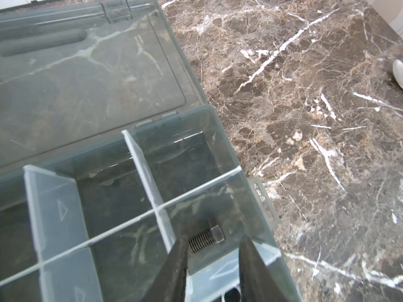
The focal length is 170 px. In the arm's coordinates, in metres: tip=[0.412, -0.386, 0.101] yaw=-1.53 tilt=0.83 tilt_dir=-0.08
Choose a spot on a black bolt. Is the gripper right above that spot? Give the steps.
Black bolt: at (217, 233)
Going straight down, the gripper lands at: (201, 235)
Error right in the picture ≈ 0.017 m
Error up in the picture ≈ 0.001 m
Picture right, in the arm's axes = (cos(yaw), sin(yaw)) = (cos(-1.53), sin(-1.53)) = (0.041, -0.999)
Picture up, in the arm's axes = (-sin(yaw), cos(yaw)) = (0.999, 0.041)
Move = error right × picture right + error up × picture up = 0.017 × (0.041, -0.999) + 0.001 × (0.999, 0.041) = (0.002, -0.017) m
Goal = tip + move = (0.412, -0.386) + (0.002, -0.017) = (0.414, -0.403) m
Length of the move = √(0.002² + (-0.017)²) = 0.017 m
Lined up (within 0.02 m)? 0.017 < 0.02, so yes
